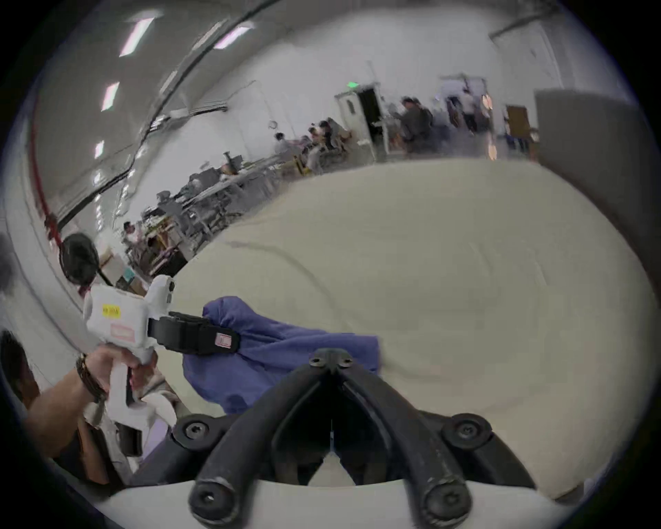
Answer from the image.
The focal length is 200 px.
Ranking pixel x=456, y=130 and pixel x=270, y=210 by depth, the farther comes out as pixel x=456, y=130.
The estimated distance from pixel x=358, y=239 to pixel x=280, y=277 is 234mm.
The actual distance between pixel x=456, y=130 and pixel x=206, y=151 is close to 10854mm.
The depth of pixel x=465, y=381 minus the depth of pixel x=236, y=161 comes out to -2091mm.
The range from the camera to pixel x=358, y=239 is 530mm.
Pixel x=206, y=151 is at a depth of 7599mm.
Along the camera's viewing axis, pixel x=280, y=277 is 493mm out.
